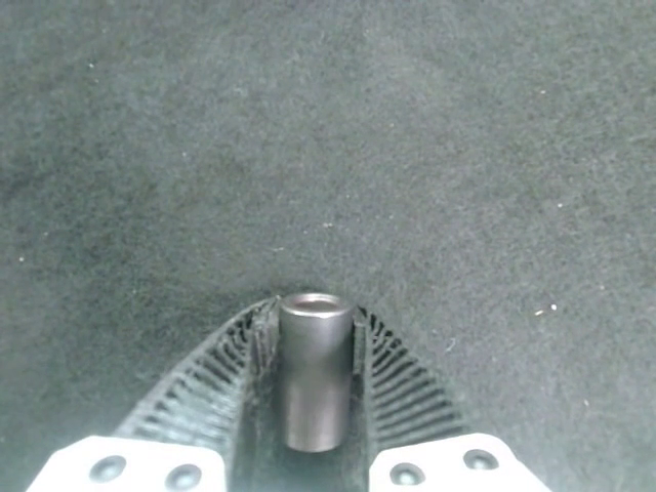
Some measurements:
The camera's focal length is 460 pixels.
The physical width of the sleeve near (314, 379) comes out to 1.7 centimeters.
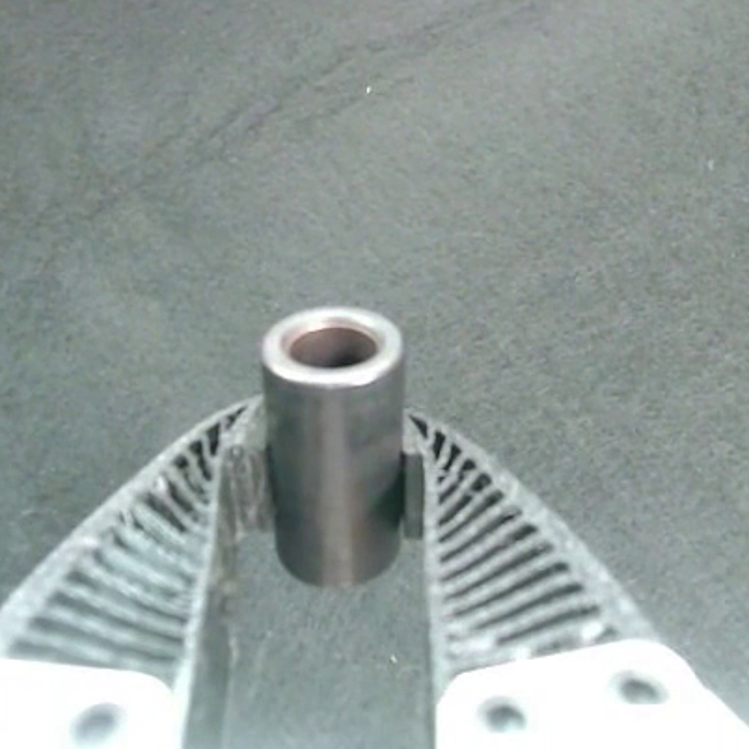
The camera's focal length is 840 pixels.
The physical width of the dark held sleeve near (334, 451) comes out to 1.8 centimeters.
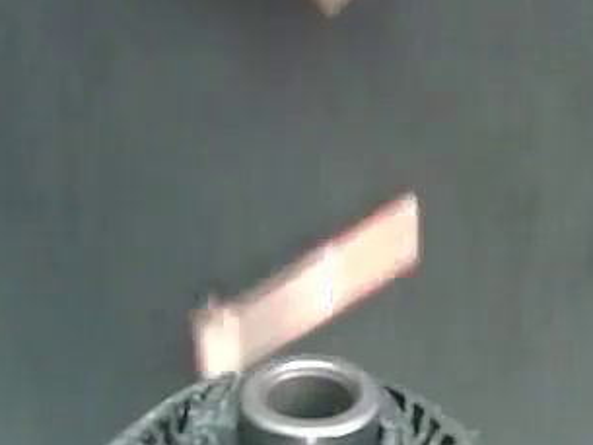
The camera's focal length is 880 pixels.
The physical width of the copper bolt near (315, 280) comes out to 2.1 centimeters.
